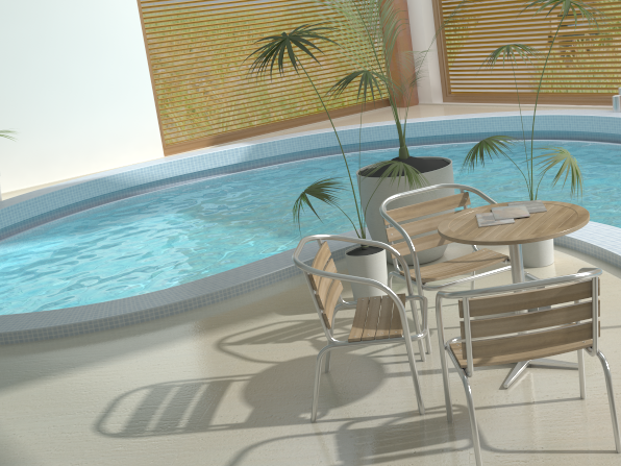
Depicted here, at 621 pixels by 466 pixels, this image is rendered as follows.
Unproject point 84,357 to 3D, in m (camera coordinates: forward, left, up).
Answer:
(5.45, 1.28, -0.70)

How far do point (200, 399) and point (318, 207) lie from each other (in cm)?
508

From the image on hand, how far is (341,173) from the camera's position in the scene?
36.7 feet

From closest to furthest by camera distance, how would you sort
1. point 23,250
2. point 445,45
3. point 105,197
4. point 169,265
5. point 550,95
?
point 169,265 → point 23,250 → point 105,197 → point 550,95 → point 445,45

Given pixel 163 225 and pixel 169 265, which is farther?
pixel 163 225

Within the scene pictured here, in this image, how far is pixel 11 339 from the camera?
5872 millimetres

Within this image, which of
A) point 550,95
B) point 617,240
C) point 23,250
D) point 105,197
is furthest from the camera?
point 550,95

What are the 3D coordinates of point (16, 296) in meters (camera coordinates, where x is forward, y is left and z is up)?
(7.91, 2.42, -0.52)

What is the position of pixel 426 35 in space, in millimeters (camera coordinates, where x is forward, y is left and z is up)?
(14079, -1793, 3046)

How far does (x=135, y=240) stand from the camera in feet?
30.5

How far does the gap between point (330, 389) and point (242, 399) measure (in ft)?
1.41

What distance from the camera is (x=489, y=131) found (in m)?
11.8

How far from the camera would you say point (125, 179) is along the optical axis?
11.5 m

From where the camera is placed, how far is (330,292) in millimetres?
4326

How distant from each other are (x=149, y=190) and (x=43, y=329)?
6.08m

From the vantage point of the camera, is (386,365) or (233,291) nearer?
(386,365)

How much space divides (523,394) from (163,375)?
6.35ft

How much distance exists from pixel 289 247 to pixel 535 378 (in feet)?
13.6

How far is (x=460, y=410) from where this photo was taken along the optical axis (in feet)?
13.3

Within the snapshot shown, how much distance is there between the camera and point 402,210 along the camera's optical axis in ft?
16.3

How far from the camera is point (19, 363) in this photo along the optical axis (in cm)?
552

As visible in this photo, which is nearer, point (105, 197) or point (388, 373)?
point (388, 373)

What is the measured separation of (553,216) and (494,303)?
95 centimetres
